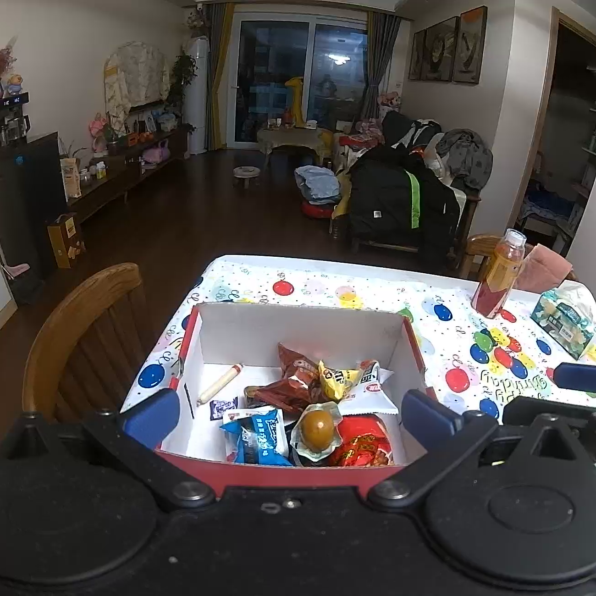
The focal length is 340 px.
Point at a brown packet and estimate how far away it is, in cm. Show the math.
Position in the image: (298, 389)
Opposite edges: (284, 410), (309, 358)
Apparent size = sqrt((309 - 284)^2 + (410 - 358)^2) = 58 px
Actual size: about 7.2 cm
Depth = focal length * actual size / apparent size = 340 * 7.2 / 58 = 42.2 cm
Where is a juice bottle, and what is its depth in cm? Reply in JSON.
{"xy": [504, 266], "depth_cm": 55.4}
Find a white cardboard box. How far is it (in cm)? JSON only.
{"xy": [224, 333], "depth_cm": 44.5}
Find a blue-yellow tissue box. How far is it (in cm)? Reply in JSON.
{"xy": [573, 329], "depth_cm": 52.7}
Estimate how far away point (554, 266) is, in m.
0.852
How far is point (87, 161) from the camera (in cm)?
238.4
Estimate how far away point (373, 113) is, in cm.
402.4
